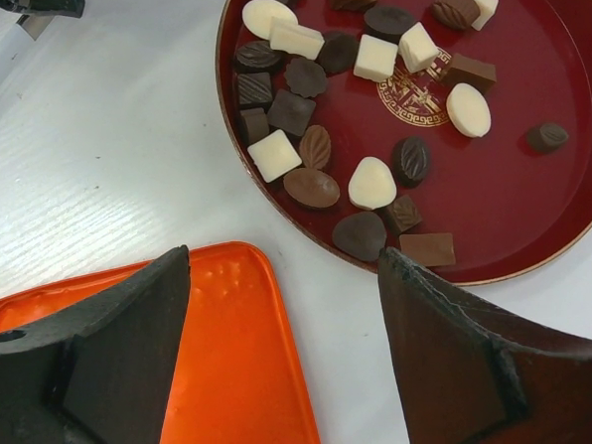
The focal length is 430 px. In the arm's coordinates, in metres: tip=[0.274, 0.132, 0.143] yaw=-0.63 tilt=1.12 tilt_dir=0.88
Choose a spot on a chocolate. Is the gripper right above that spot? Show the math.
Chocolate: at (361, 234)
Going straight down, the gripper lands at: (260, 280)
Offset right in the image ≈ 0.062 m
Offset up in the image ≈ 0.028 m
Image right, in the arm's axes = (cos(yaw), sin(yaw)) = (cos(-0.63), sin(-0.63)) = (0.808, -0.589)
Image up, in the arm's axes = (-sin(yaw), cos(yaw)) = (0.589, 0.808)
Move = offset right × image right + offset up × image up = 0.062 × (0.808, -0.589) + 0.028 × (0.589, 0.808) = (0.067, -0.014) m
New position = tip + move = (0.274, 0.132) + (0.067, -0.014) = (0.341, 0.118) m
Distance to move = √(0.067² + (-0.014)²) = 0.068 m
Lined up (within 0.02 m)? 0.068 ≥ 0.02, so no
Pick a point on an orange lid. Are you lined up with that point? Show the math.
Orange lid: at (237, 396)
Going straight down, the gripper lands at: (260, 280)
Offset right in the image ≈ -0.013 m
Offset up in the image ≈ -0.070 m
Image right, in the arm's axes = (cos(yaw), sin(yaw)) = (cos(-0.63), sin(-0.63)) = (0.808, -0.589)
Image up, in the arm's axes = (-sin(yaw), cos(yaw)) = (0.589, 0.808)
Move = offset right × image right + offset up × image up = -0.013 × (0.808, -0.589) + (-0.070) × (0.589, 0.808) = (-0.052, -0.049) m
New position = tip + move = (0.274, 0.132) + (-0.052, -0.049) = (0.222, 0.083) m
Distance to move = √((-0.052)² + (-0.049)²) = 0.071 m
Lined up (within 0.02 m)? 0.071 ≥ 0.02, so no
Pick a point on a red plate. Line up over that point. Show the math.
Red plate: at (518, 201)
Going straight down, the gripper lands at: (260, 280)
Offset right in the image ≈ 0.185 m
Offset up in the image ≈ 0.057 m
Image right, in the arm's axes = (cos(yaw), sin(yaw)) = (cos(-0.63), sin(-0.63)) = (0.808, -0.589)
Image up, in the arm's axes = (-sin(yaw), cos(yaw)) = (0.589, 0.808)
Move = offset right × image right + offset up × image up = 0.185 × (0.808, -0.589) + 0.057 × (0.589, 0.808) = (0.183, -0.063) m
New position = tip + move = (0.274, 0.132) + (0.183, -0.063) = (0.457, 0.069) m
Distance to move = √(0.183² + (-0.063)²) = 0.194 m
Lined up before moving (within 0.02 m)? 0.194 ≥ 0.02, so no
